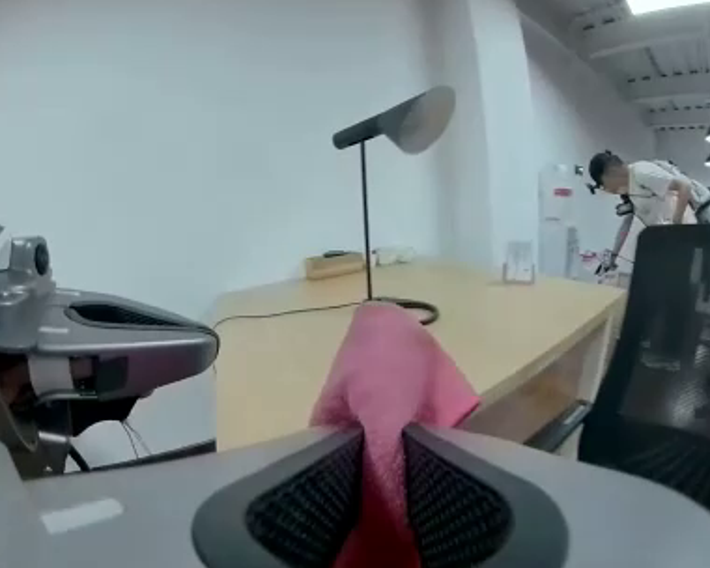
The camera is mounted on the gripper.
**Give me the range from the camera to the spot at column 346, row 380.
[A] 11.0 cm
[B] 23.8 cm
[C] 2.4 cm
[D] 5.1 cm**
A

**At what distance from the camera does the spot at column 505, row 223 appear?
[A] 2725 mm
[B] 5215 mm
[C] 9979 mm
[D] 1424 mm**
D

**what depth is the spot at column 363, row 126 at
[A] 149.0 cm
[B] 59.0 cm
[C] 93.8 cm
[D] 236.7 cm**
B

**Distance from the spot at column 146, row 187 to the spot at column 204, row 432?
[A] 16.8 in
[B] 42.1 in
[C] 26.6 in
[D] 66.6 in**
B

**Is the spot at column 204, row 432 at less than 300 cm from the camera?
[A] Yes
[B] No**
A

